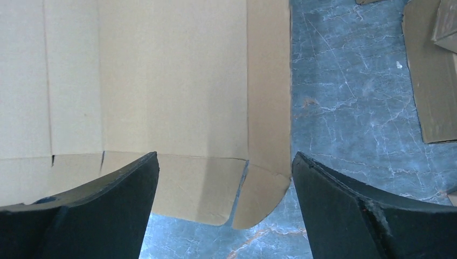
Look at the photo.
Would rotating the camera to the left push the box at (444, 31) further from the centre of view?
yes
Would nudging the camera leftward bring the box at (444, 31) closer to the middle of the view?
no
